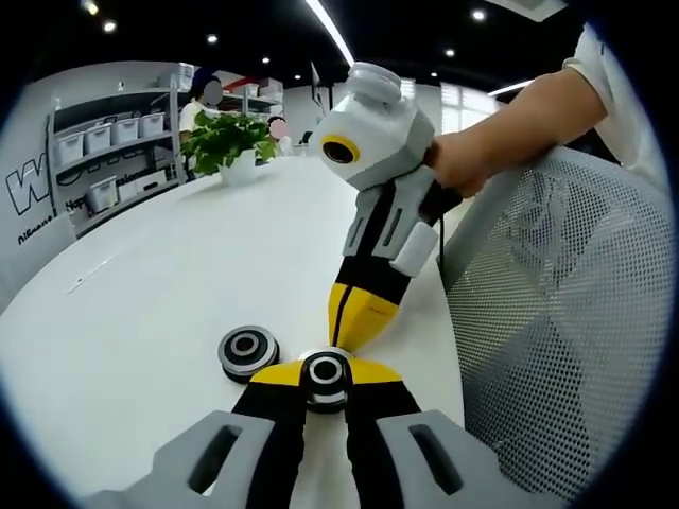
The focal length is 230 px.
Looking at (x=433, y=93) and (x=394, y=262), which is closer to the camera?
(x=394, y=262)

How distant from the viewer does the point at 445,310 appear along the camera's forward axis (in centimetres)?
18.5

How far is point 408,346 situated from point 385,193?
0.386ft

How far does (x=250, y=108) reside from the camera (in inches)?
134.21

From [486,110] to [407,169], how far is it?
6.76 m

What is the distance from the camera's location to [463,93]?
3907mm

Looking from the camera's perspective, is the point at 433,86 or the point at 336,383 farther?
the point at 433,86

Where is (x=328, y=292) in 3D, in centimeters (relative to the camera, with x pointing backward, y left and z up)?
(-21.5, 0.5, -3.2)

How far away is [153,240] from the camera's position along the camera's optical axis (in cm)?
35.2

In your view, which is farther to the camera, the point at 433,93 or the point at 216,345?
the point at 433,93

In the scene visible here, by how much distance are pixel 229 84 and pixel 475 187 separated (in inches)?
181.32

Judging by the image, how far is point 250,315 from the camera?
18.6 centimetres

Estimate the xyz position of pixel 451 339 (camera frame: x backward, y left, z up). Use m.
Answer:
(-0.155, -0.095, -0.065)

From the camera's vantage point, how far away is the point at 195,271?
0.816 feet

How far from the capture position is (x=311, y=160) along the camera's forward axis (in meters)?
1.34

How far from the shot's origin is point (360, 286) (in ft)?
0.46

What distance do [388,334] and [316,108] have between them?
603.6 centimetres

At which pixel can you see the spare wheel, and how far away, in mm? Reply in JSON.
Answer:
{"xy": [248, 351], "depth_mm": 129}

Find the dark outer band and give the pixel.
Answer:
[309,371]
